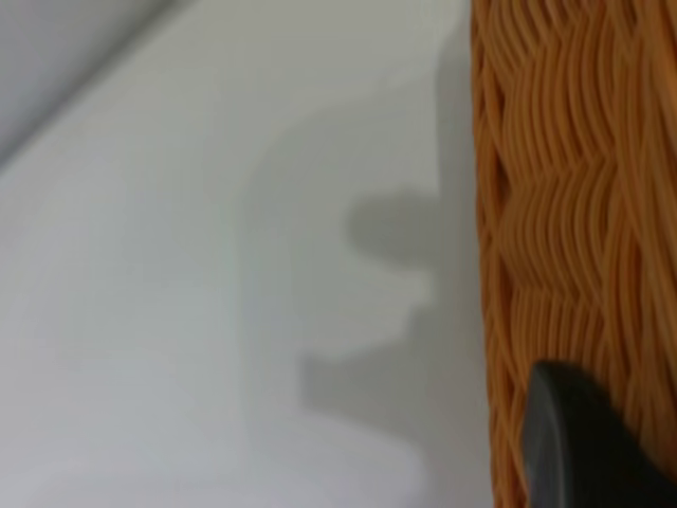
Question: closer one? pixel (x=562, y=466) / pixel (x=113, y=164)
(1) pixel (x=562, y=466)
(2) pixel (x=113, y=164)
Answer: (1)

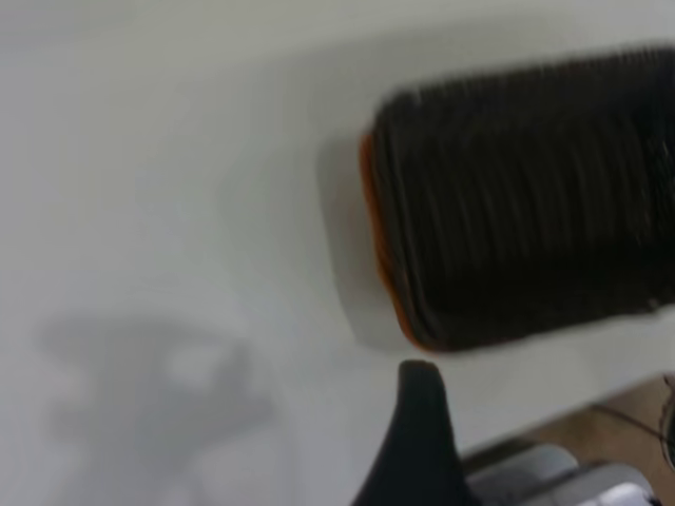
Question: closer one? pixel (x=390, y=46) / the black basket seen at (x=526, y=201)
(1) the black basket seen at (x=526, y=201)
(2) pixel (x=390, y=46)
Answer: (1)

